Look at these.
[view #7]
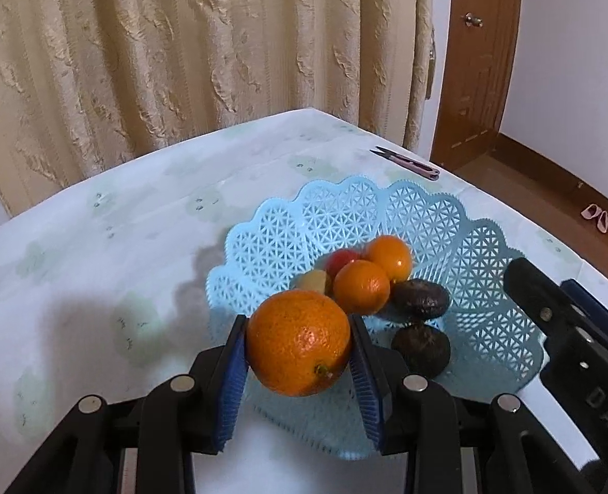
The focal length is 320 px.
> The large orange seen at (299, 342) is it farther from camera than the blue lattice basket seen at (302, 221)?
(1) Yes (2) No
(2)
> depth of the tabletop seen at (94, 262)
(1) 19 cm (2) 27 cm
(2)
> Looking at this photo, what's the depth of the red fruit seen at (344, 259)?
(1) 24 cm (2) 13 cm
(1)
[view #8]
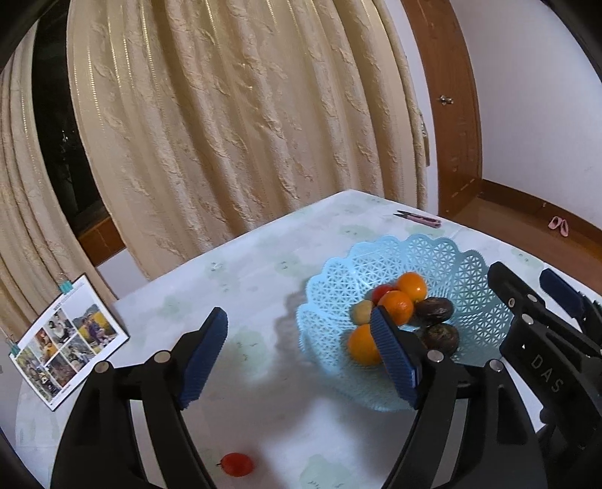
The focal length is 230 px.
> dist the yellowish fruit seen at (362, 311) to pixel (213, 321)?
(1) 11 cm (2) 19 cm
(2)
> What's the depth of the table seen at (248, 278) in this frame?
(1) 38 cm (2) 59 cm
(1)
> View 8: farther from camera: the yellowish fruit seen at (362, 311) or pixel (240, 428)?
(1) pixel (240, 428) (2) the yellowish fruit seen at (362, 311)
(2)
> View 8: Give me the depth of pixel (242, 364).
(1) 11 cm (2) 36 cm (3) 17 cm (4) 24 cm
(4)
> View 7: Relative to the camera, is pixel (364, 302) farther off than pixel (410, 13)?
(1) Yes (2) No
(2)
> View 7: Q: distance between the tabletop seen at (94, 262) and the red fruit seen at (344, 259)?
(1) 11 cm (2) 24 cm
(2)
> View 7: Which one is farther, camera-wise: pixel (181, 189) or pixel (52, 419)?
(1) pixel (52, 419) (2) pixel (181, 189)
(2)
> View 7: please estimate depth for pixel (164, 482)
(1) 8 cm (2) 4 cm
(2)
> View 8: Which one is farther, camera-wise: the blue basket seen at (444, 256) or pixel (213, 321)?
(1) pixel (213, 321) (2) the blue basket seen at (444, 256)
(2)
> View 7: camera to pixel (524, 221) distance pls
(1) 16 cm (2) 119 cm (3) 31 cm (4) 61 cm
(3)
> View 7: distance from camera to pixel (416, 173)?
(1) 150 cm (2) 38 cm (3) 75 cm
(2)
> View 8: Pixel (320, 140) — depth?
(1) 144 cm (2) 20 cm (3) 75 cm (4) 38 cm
(3)
